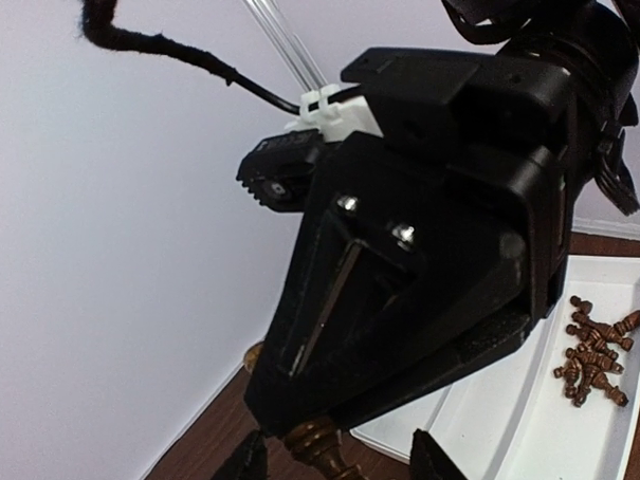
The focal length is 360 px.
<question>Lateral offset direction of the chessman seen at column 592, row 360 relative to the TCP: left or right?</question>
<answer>right</answer>
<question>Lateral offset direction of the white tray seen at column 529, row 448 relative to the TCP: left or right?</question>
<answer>right</answer>
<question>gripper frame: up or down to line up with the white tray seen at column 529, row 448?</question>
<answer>down</answer>
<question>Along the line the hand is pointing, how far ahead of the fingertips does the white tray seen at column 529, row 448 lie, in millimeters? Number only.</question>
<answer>112</answer>
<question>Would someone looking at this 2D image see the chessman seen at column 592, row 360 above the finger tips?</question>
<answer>yes</answer>
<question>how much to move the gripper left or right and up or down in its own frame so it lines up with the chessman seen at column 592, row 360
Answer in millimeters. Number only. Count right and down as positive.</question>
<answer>249, 113</answer>
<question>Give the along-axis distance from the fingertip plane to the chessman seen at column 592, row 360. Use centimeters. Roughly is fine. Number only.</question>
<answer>15</answer>
